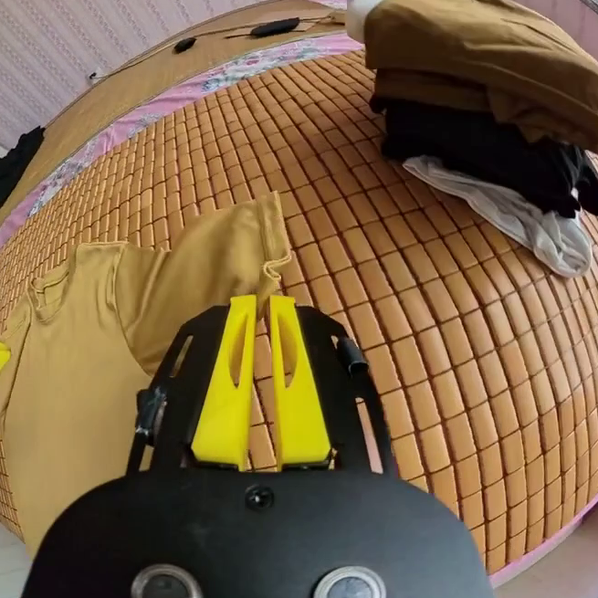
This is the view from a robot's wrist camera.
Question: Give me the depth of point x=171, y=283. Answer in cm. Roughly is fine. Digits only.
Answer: 25

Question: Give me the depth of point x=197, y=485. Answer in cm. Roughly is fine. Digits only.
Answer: 4

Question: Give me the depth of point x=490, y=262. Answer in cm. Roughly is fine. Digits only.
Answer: 21

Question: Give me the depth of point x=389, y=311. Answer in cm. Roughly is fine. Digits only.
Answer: 21

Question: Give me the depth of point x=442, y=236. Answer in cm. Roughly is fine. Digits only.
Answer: 23

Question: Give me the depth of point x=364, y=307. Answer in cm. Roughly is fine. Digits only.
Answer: 22

